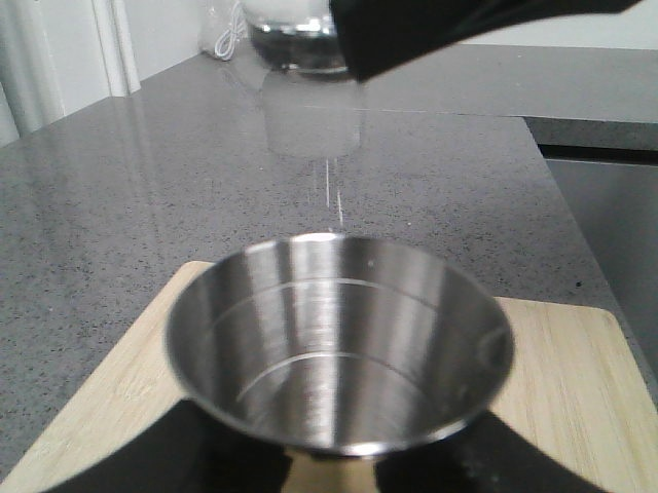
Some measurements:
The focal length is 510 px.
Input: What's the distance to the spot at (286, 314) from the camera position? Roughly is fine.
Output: Maybe 13 centimeters.
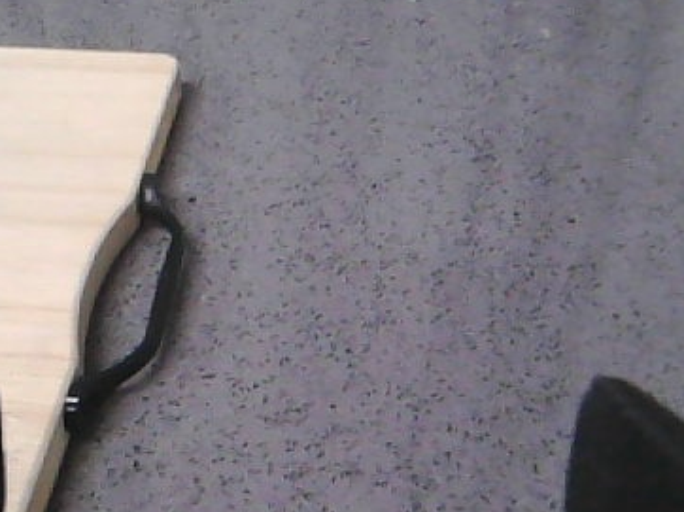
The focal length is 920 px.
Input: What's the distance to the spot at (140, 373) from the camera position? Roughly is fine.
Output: Maybe 31 centimeters.
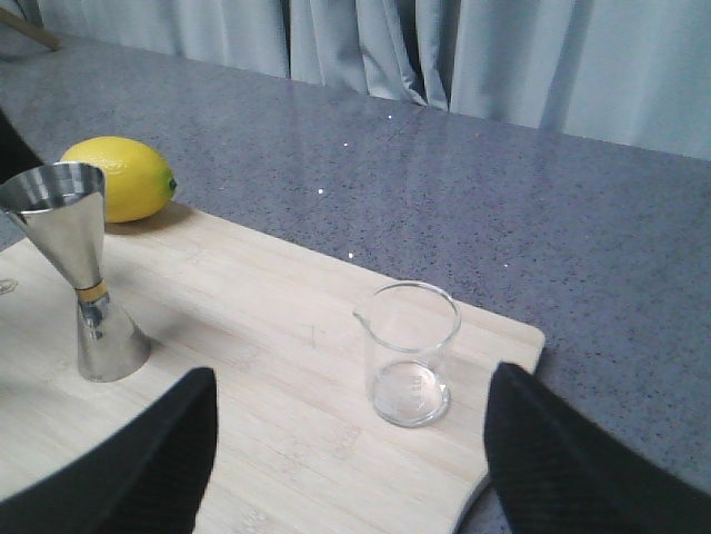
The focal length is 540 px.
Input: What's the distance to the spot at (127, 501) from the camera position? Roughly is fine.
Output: Maybe 7 centimeters.
